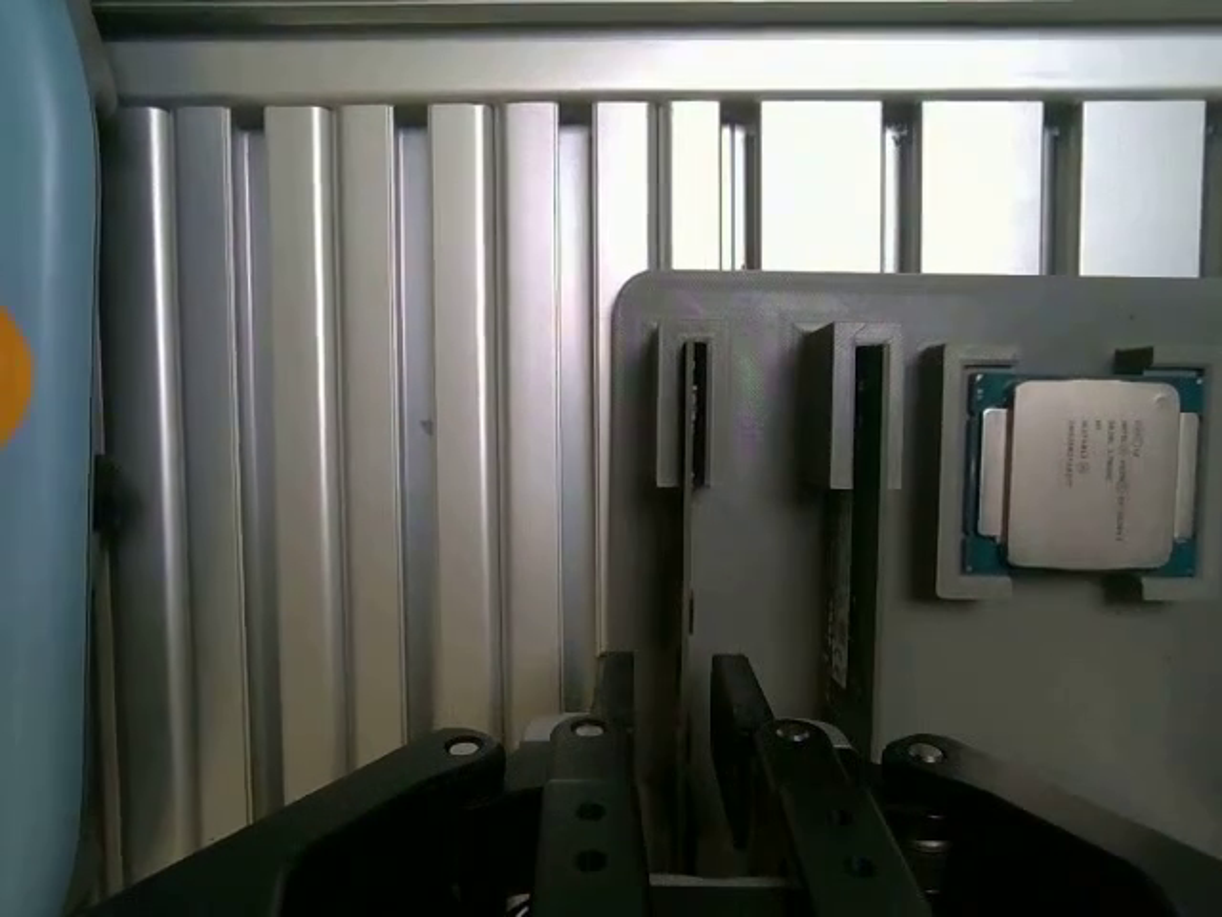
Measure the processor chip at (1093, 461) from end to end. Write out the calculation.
True span ≈ 4.2 cm
Opposite edges: (1088, 568), (1097, 379)
Span in the image = √((1097 − 1088)² + (568 − 379)²) = 189 px
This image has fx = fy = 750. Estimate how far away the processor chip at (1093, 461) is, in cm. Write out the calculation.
Depth = focal length × true span / span in the image = 750 × 4.2 / 189 = 16.7 cm
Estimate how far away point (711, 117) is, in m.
0.181
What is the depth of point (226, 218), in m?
0.182
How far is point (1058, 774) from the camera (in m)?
0.181
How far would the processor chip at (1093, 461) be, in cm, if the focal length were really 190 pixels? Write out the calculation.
Depth = focal length × true span / span in the image = 190 × 4.2 / 189 = 4.2 cm
